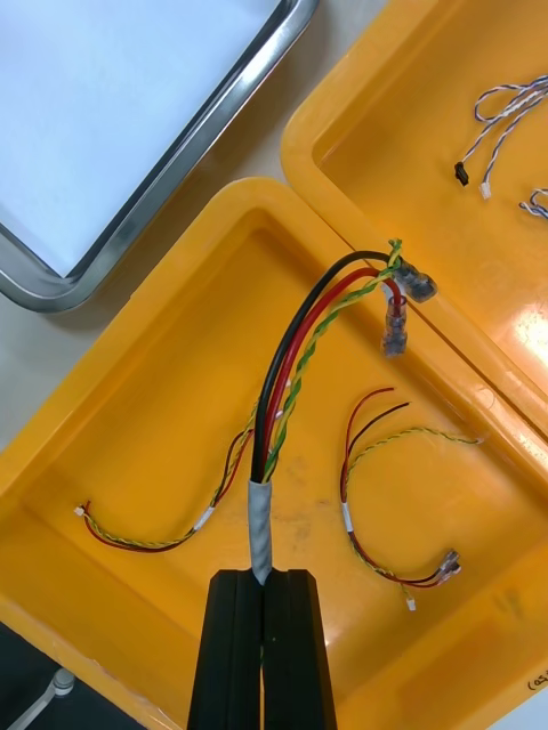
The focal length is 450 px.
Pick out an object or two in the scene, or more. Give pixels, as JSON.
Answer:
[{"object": "limp cable", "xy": [295, 376]}]

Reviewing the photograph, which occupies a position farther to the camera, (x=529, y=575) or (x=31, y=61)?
(x=529, y=575)

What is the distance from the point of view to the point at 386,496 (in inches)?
12.59

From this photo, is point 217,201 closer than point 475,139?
Yes

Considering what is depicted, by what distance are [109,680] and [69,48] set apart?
0.386m

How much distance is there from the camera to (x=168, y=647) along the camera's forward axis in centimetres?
33.2

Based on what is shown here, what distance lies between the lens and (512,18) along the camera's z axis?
25.0 cm

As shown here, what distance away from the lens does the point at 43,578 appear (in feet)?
0.979

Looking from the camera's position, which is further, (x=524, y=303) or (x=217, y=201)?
(x=524, y=303)

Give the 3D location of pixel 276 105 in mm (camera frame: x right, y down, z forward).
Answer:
(8, -155, 266)

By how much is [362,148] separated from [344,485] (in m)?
0.220

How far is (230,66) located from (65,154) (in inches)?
4.39

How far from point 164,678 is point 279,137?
36.6 centimetres

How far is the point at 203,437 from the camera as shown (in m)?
0.313

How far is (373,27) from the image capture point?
197 millimetres

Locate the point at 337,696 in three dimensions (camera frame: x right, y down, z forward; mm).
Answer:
(59, 270, 362)

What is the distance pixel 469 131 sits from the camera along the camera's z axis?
0.866 ft

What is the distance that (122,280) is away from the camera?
0.293 meters
